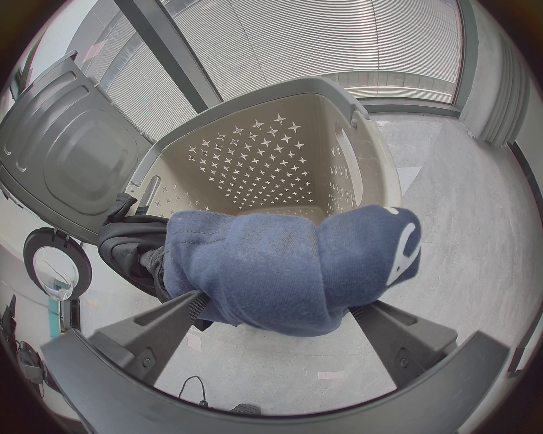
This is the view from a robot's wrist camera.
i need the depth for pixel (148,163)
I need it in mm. It's about 247 mm away.
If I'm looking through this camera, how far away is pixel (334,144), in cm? 18.1 cm from the camera.
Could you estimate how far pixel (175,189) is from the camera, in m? I'd estimate 0.314 m.
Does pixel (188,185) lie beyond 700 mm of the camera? no
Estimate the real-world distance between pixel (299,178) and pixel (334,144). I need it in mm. roughly 167 mm
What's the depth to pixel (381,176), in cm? I'd say 6.8 cm.
